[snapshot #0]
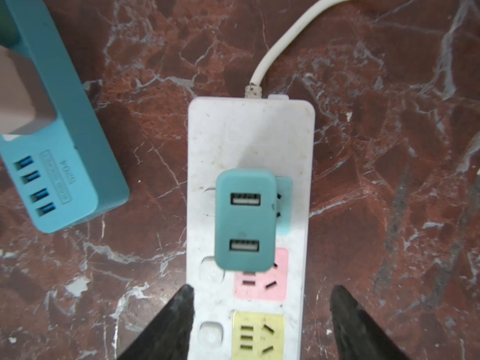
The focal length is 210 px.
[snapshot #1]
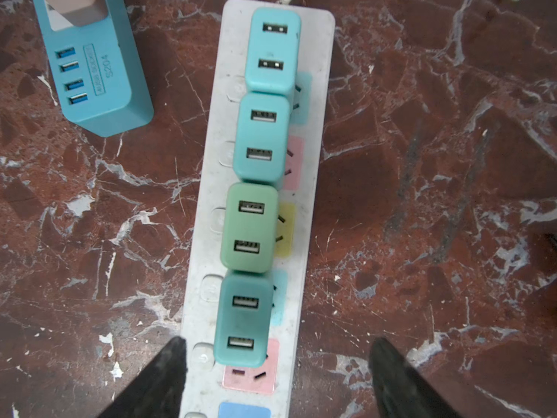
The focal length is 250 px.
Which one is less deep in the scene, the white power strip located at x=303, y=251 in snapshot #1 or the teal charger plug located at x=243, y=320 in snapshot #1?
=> Between the white power strip located at x=303, y=251 in snapshot #1 and the teal charger plug located at x=243, y=320 in snapshot #1, the one closer to the camera is the teal charger plug.
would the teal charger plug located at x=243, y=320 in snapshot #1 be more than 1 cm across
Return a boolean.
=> True
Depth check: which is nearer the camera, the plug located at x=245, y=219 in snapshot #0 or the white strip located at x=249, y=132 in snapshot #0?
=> Between the plug located at x=245, y=219 in snapshot #0 and the white strip located at x=249, y=132 in snapshot #0, the one more in the foreground is the plug.
